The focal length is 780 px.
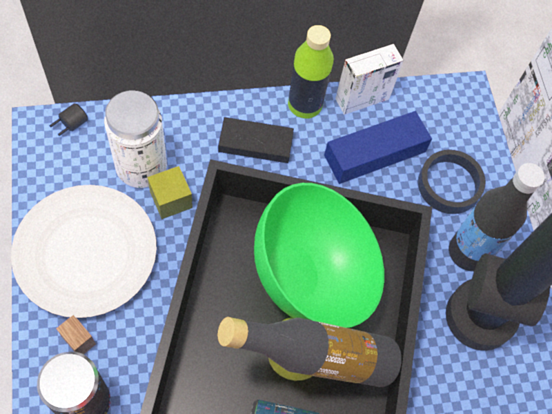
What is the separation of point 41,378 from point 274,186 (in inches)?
15.01

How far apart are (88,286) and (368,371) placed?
38.2 cm

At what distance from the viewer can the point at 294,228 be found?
101.2cm

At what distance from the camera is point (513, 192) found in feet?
2.919

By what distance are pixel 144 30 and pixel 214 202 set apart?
52.2 cm

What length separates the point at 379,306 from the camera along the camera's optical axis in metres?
1.031

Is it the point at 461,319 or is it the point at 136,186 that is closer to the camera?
the point at 461,319

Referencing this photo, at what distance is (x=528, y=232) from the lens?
1.098 meters

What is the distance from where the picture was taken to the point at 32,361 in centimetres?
97.0

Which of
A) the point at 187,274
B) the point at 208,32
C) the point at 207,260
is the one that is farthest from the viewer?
the point at 208,32

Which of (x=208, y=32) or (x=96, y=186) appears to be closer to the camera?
(x=96, y=186)

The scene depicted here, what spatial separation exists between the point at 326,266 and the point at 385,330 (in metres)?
0.114

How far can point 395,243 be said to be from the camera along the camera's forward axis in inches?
42.20

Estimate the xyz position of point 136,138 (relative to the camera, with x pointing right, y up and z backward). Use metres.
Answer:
(-0.173, 0.085, -0.960)

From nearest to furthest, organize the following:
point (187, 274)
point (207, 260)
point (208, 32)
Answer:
point (187, 274) < point (207, 260) < point (208, 32)

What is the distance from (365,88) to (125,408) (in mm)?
545

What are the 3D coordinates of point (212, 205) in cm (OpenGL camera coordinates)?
(-8.7, 0.2, -105.9)

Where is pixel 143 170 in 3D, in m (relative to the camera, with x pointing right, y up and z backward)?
(-0.177, 0.048, -1.033)

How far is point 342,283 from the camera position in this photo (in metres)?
1.012

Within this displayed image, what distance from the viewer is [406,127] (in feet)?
3.634

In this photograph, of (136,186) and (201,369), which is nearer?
(201,369)

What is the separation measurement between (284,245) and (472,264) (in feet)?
0.850

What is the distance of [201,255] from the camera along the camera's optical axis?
3.423 ft
